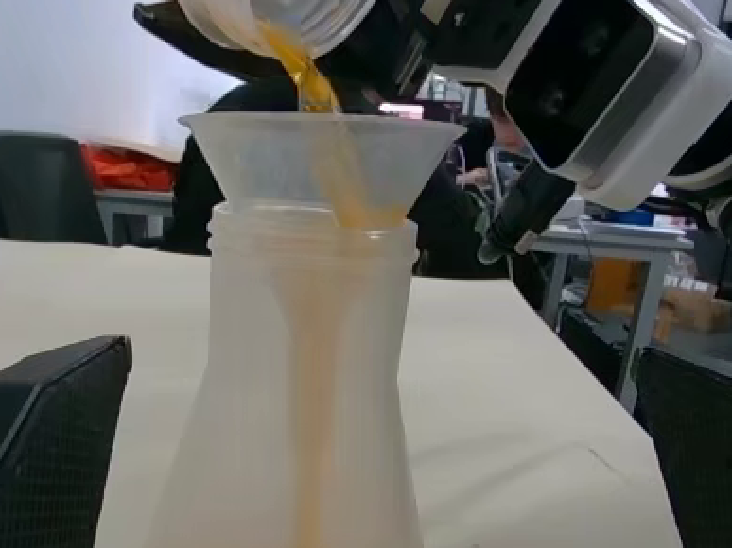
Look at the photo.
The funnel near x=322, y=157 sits 5.2 inches from the camera.
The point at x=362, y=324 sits 5.7 inches from the camera.
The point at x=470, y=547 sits 12.1 inches from the camera.
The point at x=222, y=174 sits 5.6 inches from the camera.
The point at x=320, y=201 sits 5.3 inches from the camera.
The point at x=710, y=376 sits 3.3 inches from the camera.
